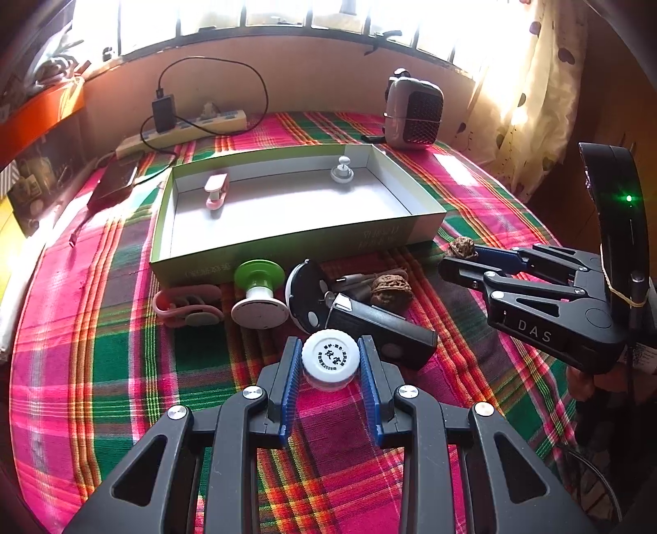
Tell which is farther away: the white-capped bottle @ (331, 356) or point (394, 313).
point (394, 313)
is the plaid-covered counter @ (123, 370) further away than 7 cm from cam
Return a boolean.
true
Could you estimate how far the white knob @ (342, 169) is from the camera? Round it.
about 26 cm
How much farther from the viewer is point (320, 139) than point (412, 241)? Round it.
about 15 cm
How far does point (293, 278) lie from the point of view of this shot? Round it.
about 14 cm
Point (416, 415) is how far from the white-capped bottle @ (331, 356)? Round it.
about 5 cm
